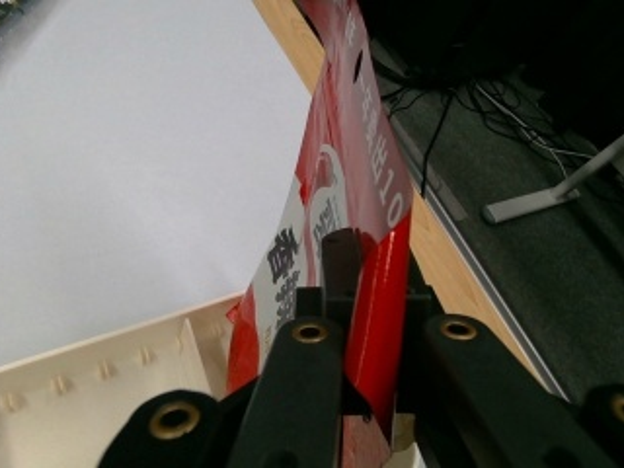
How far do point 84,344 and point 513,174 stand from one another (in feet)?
5.449

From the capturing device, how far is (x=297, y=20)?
0.557m

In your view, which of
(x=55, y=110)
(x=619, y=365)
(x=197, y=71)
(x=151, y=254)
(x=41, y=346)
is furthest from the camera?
(x=619, y=365)

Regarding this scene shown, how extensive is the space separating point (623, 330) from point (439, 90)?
1.101m

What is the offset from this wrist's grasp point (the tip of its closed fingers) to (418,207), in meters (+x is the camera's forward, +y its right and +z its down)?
(0.358, 0.107, -0.036)

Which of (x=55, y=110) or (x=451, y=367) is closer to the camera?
(x=451, y=367)

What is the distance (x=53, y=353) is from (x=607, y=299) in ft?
5.467

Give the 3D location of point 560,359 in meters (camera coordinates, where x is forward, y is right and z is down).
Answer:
(1.252, 0.751, 0.380)

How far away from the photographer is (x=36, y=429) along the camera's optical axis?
25.5cm

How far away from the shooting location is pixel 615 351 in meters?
1.322

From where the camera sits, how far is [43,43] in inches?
15.96

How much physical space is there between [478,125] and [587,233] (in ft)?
1.910

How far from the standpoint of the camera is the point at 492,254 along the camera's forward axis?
137.4cm

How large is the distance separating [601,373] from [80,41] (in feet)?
5.039

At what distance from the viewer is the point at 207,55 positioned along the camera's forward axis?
0.463 metres

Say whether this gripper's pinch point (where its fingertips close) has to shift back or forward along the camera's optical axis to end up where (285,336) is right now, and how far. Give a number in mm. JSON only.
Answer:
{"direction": "back", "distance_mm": 41}

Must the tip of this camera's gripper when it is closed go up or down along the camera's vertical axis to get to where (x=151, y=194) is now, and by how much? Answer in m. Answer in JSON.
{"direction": "up", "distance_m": 0.040}

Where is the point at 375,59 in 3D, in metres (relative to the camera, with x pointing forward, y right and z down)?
(1.663, 0.251, -0.689)

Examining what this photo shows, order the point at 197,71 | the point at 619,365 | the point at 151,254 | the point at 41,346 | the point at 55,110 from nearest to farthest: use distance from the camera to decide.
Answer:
the point at 41,346 → the point at 151,254 → the point at 55,110 → the point at 197,71 → the point at 619,365

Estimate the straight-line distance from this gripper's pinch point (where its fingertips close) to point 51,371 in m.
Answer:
0.222

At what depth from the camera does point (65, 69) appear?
0.398 m

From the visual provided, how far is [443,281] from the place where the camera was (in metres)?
0.426

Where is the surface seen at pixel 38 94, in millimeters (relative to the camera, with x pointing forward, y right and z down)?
(376, -240, -122)

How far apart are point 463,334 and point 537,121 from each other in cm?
206.1

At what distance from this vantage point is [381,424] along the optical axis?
0.225 feet

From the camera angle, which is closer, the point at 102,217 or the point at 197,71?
the point at 102,217
